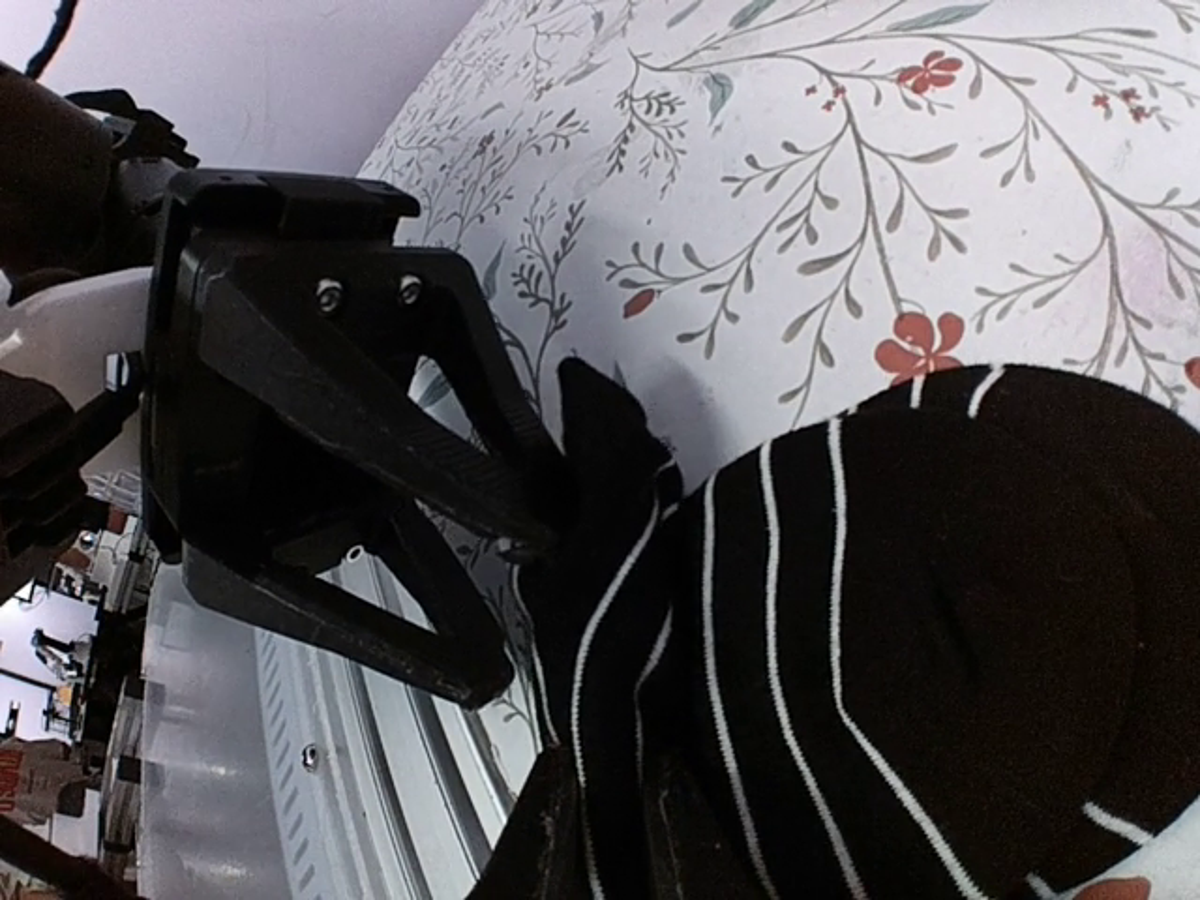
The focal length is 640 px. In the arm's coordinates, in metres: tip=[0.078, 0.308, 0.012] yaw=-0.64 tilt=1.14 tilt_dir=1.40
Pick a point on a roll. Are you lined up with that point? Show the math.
Roll: at (975, 640)
Where the gripper would land if lowered straight down: (611, 772)
Error right in the image ≈ 0.056 m
Error up in the image ≈ 0.012 m
Image right, in the arm's axes = (cos(yaw), sin(yaw)) = (cos(-0.64), sin(-0.64)) = (0.802, -0.597)
Image up, in the arm's axes = (-sin(yaw), cos(yaw)) = (0.597, 0.802)
Move = error right · image right + error up · image up = 0.056 · (0.802, -0.597) + 0.012 · (0.597, 0.802) = (0.052, -0.024) m
New position = tip + move = (0.078, 0.308) + (0.052, -0.024) = (0.130, 0.284) m
Distance to move = √(0.052² + (-0.024)²) = 0.057 m
Lined up (within 0.02 m)? 0.057 ≥ 0.02, so no
